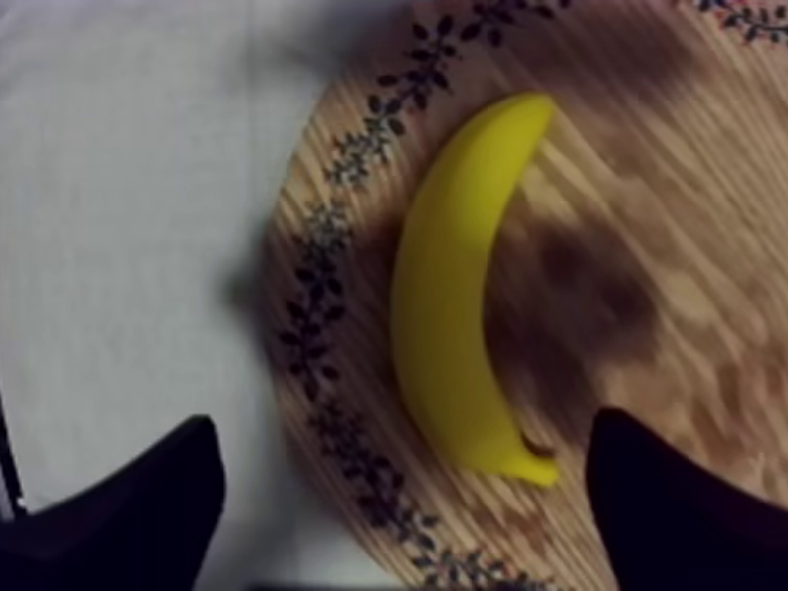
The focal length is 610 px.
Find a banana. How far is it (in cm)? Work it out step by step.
Location: (455, 301)
Edge pixels: (472, 117), (475, 472)
Span in the image = √((475 − 472)² + (472 − 117)²) = 355 px
Actual span ≈ 12.9 cm
Depth = focal length × actual span ÷ span in the image = 610 × 12.9 ÷ 355 = 22.2 cm
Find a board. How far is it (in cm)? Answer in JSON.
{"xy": [719, 267], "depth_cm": 23.1}
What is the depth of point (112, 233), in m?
0.23
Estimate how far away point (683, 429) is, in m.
0.24
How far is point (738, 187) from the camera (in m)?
0.23
